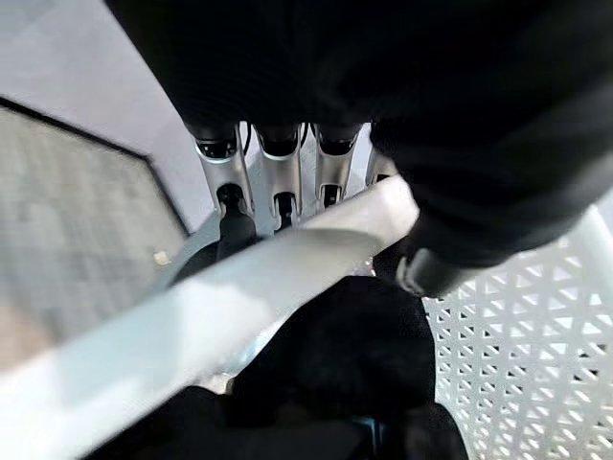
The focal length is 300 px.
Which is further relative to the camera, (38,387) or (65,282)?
(65,282)

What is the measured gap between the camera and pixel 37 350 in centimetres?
67.7

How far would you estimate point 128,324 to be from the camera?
8.8 cm

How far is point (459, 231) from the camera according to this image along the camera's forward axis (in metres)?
0.066

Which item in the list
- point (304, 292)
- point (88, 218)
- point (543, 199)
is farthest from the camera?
point (88, 218)

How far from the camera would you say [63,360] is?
7.9cm

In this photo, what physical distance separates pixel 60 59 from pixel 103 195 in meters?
0.503

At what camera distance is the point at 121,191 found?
1240mm

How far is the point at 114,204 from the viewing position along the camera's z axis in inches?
45.56

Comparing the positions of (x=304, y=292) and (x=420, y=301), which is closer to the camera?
(x=304, y=292)

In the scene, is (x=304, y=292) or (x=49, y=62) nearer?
(x=304, y=292)

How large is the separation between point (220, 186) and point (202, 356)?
0.060 m

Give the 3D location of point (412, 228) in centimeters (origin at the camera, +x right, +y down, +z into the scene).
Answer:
(2.7, -0.5, 8.2)

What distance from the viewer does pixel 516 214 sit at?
0.184 ft

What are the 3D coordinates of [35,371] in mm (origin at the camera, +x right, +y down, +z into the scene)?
(-70, 31, 76)

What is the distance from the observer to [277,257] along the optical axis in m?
0.105

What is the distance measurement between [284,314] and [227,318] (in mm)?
20

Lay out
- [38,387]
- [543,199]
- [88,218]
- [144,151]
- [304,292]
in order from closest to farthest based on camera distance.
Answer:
[543,199], [38,387], [304,292], [88,218], [144,151]

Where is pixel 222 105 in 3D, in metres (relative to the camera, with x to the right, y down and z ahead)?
(-0.018, -0.029, 0.061)

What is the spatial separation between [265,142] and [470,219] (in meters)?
0.073

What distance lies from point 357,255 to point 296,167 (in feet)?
0.166

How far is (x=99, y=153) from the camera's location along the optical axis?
130.1 centimetres

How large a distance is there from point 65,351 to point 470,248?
10.8cm
